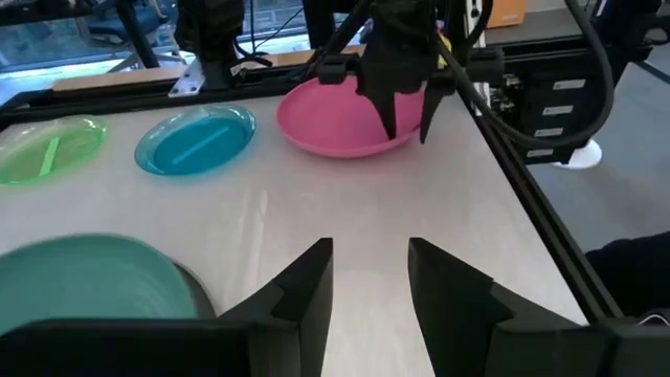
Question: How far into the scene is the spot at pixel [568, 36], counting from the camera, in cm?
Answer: ~51.1 centimetres.

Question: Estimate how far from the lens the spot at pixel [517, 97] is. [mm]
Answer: ~524 millimetres.

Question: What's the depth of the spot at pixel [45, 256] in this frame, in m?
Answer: ~0.302 metres.

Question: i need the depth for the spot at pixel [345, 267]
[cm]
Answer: ~29.1 centimetres.

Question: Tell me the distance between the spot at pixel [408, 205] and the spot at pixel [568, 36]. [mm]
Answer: ~418 millimetres.

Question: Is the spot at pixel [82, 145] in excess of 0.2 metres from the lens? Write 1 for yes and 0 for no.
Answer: 1

